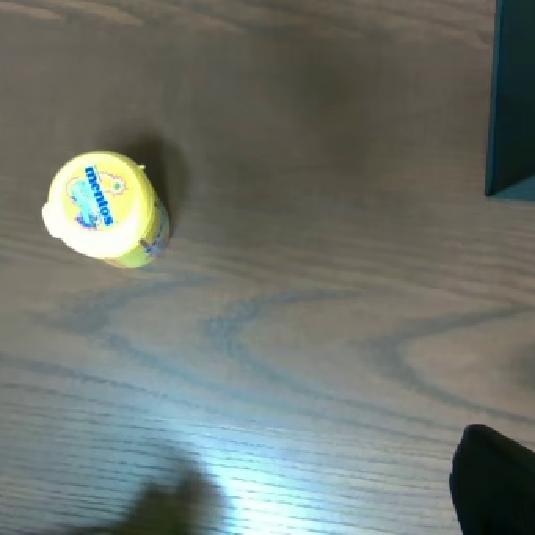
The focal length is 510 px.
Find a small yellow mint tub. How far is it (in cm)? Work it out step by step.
Location: (104, 209)
Endpoints: (92, 256), (130, 159)
Size in the image = √((130 − 92)² + (256 − 159)²) = 104 px
Physical size ≈ 5.4 cm
Distance from the camera = focal length × physical size ÷ size in the image = 510 × 5.4 ÷ 104 = 26.5 cm
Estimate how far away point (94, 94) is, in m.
0.366
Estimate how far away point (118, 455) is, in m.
0.341
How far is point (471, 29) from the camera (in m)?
0.359
